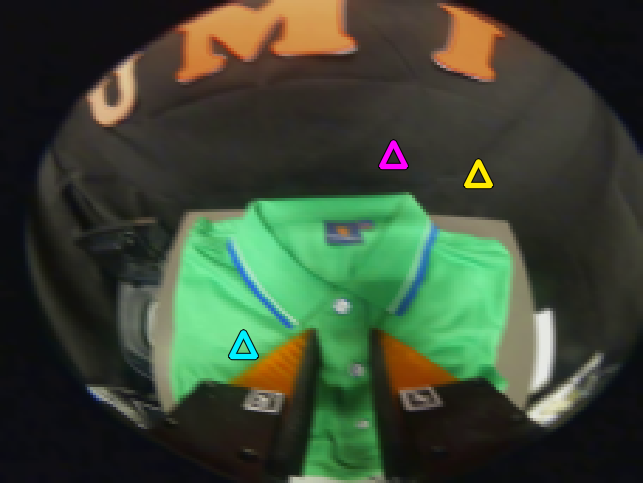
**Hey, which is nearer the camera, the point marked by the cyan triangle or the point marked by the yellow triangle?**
point marked by the cyan triangle

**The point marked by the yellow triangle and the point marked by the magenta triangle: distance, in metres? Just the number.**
0.267

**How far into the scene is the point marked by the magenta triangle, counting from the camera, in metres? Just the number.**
0.462

